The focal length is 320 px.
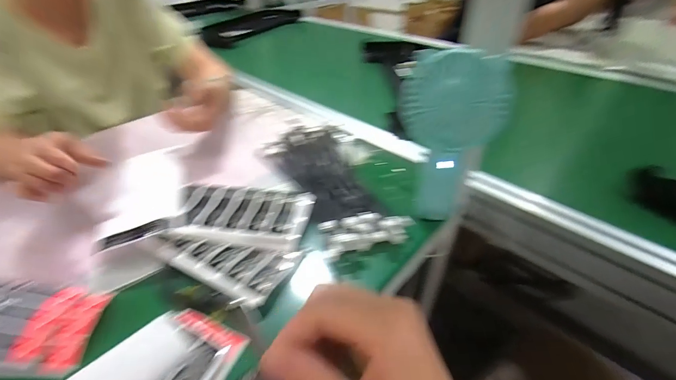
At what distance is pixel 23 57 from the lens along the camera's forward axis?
56.0 cm

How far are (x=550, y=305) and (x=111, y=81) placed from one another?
1.49 meters

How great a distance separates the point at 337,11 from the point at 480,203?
202.8 centimetres

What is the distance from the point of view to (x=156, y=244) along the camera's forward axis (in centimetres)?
37.5

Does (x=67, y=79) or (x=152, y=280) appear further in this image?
(x=67, y=79)

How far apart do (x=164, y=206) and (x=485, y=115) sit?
0.40 meters

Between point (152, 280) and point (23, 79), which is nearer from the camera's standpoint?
point (152, 280)

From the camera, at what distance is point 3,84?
54.8 cm

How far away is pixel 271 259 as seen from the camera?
36.0 cm

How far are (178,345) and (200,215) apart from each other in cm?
15.4

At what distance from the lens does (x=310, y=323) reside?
164 millimetres

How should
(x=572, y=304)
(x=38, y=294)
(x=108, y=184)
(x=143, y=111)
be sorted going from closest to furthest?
(x=38, y=294) → (x=108, y=184) → (x=143, y=111) → (x=572, y=304)

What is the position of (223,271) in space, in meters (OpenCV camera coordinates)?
(-0.122, 0.088, 0.341)

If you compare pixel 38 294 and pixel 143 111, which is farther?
pixel 143 111

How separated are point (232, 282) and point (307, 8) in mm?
2006

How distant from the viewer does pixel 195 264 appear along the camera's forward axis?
350mm

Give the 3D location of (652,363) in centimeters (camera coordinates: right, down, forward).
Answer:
(87.1, 48.2, 88.6)

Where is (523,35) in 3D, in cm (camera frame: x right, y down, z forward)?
(60.3, -50.2, 103.9)

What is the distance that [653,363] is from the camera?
88.0cm

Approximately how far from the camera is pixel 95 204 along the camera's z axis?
44.3 centimetres

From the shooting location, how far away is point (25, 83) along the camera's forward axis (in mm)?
578

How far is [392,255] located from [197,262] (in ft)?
0.72

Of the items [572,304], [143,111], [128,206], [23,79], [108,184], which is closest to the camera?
[128,206]
